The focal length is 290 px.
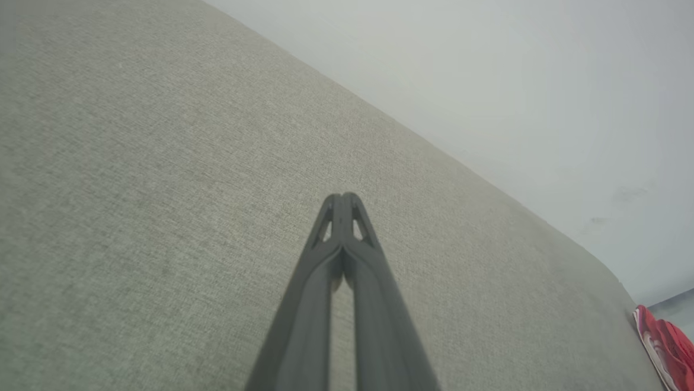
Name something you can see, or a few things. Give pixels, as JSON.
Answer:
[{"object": "garment", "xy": [677, 359]}]

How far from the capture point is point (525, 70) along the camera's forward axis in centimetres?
55.4

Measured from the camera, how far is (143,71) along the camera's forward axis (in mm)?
236

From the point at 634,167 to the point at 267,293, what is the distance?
0.883 meters

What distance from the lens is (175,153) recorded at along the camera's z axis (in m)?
0.204

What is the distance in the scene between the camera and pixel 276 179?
23.5 cm

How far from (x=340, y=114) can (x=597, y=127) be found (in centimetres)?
61.5

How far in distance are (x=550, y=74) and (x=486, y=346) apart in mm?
568

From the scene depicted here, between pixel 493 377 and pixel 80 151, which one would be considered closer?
pixel 80 151

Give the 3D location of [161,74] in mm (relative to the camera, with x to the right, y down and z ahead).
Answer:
(-160, -104, 244)

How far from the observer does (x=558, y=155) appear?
0.656 m

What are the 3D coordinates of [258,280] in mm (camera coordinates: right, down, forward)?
(-54, 52, 181)

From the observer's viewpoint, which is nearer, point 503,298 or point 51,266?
point 51,266

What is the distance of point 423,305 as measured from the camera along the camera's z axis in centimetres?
23.4

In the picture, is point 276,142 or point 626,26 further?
point 626,26

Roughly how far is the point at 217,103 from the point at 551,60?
2.036ft

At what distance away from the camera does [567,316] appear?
0.336 metres

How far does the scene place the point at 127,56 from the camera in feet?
0.781
